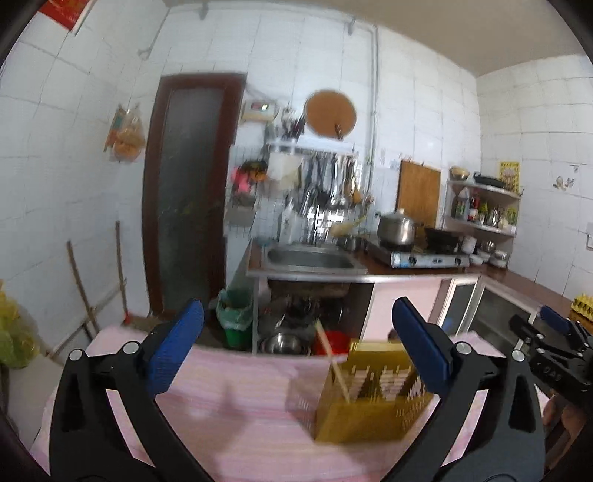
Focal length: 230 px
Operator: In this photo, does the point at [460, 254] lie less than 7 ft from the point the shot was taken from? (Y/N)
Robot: Y.
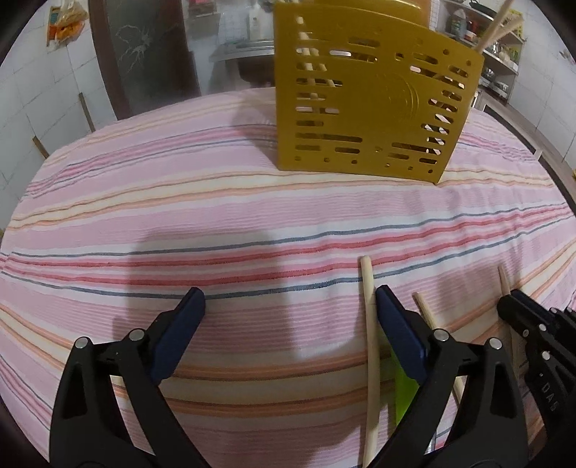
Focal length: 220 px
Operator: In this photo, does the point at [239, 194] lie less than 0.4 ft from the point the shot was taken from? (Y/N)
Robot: N.
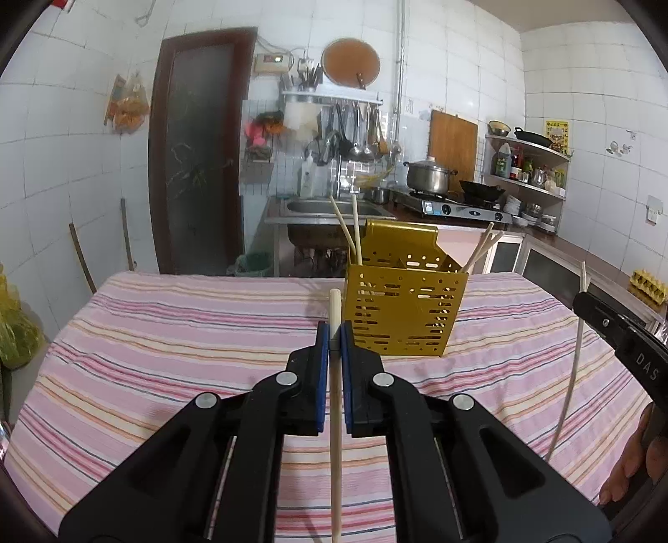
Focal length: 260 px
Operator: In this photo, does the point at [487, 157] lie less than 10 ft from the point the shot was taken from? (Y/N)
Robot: Y.
